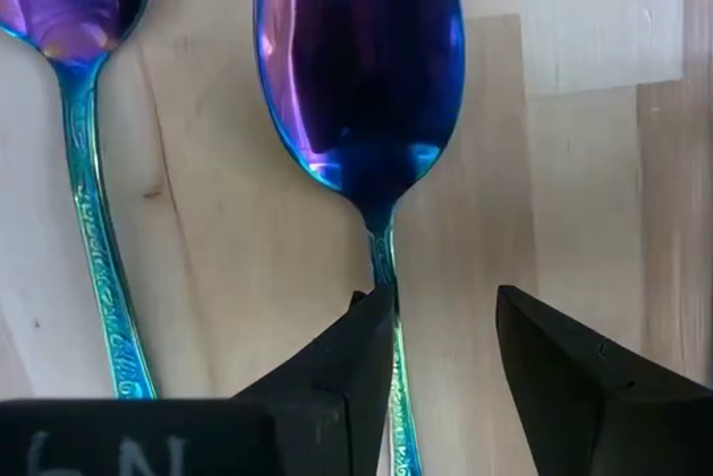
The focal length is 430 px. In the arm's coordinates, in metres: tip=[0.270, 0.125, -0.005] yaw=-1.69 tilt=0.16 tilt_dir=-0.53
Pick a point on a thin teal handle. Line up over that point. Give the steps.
Thin teal handle: at (77, 74)
Where the gripper would land: (454, 304)
Offset right in the image: about -0.079 m
Offset up in the image: about 0.054 m
Image right, in the arm's axes = (cos(yaw), sin(yaw)) = (cos(-1.69), sin(-1.69)) = (-0.119, -0.993)
Image up, in the arm's axes = (-sin(yaw), cos(yaw)) = (0.993, -0.119)
Move = offset right * image right + offset up * image up = -0.079 * (-0.119, -0.993) + 0.054 * (0.993, -0.119) = (0.063, 0.072) m
New position = tip + move = (0.270, 0.125) + (0.063, 0.072) = (0.333, 0.197) m
Distance to move = sqrt(0.063^2 + 0.072^2) = 0.096 m
Lined up before moving (within 0.02 m)? 0.096 >= 0.02, so no
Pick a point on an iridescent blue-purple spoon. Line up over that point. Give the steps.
Iridescent blue-purple spoon: at (77, 31)
Where the gripper would land: (454, 304)
Offset right in the image: about -0.077 m
Offset up in the image: about 0.062 m
Image right, in the arm's axes = (cos(yaw), sin(yaw)) = (cos(-1.69), sin(-1.69)) = (-0.119, -0.993)
Image up, in the arm's axes = (-sin(yaw), cos(yaw)) = (0.993, -0.119)
Move = offset right * image right + offset up * image up = -0.077 * (-0.119, -0.993) + 0.062 * (0.993, -0.119) = (0.071, 0.069) m
New position = tip + move = (0.270, 0.125) + (0.071, 0.069) = (0.341, 0.194) m
Distance to move = sqrt(0.071^2 + 0.069^2) = 0.099 m
Lined up before moving (within 0.02 m)? 0.099 >= 0.02, so no
